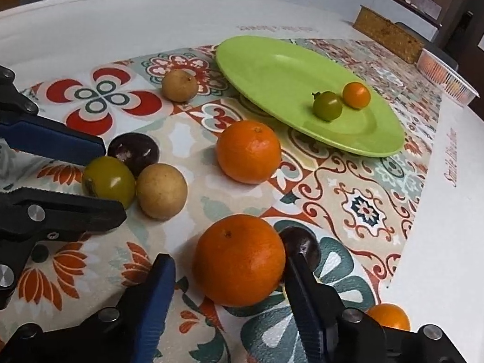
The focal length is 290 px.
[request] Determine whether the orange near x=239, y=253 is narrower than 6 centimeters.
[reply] yep
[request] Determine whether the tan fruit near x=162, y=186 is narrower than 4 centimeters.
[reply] yep
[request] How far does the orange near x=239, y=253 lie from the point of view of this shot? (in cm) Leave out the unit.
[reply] 10.6
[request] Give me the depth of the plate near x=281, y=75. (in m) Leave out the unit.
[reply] 0.300
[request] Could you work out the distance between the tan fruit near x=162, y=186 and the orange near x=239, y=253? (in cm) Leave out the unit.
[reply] 4.9
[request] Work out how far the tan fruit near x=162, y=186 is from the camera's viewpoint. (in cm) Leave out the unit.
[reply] 13.0
